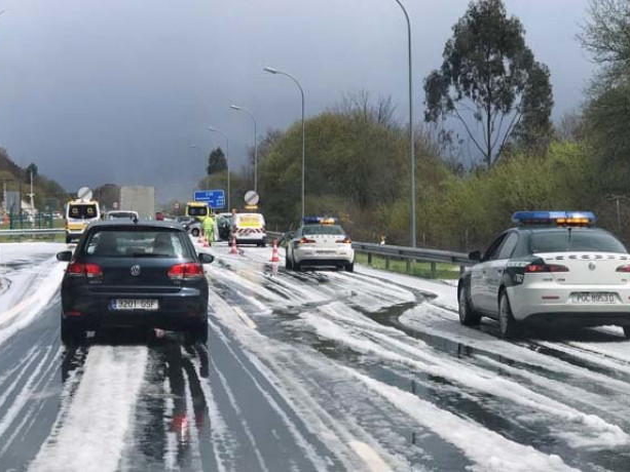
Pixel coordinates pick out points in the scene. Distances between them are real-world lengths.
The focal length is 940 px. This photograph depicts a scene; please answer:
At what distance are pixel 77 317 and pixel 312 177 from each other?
60654 mm

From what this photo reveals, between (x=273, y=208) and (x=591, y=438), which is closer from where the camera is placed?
(x=591, y=438)

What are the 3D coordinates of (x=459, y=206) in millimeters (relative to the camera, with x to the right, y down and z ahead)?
(6550, -1325, 42677)

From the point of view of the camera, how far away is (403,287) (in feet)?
71.7

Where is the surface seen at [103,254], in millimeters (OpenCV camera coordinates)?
(-2664, 239, 11740)

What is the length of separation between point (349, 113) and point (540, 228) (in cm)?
5994

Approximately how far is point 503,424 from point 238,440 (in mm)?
2027

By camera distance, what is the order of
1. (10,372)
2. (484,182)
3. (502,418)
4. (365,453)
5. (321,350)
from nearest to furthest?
(365,453) < (502,418) < (10,372) < (321,350) < (484,182)

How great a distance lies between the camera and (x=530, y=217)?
13761mm

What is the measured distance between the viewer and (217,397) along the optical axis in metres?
8.17

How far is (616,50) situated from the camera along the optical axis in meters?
31.7

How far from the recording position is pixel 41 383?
8897 mm

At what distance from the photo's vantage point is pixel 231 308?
16.8 metres

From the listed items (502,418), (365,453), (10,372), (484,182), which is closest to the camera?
(365,453)

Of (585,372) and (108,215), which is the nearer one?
(585,372)

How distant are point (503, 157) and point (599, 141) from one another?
1249cm

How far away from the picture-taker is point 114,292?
37.7ft

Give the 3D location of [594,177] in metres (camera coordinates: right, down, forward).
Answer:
(10.35, -2.19, 35.10)

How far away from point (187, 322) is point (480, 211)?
30.5 metres

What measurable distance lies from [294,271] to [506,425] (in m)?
21.9

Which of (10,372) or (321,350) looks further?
(321,350)

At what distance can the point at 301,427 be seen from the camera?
6.98 meters

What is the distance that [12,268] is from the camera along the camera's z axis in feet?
95.8
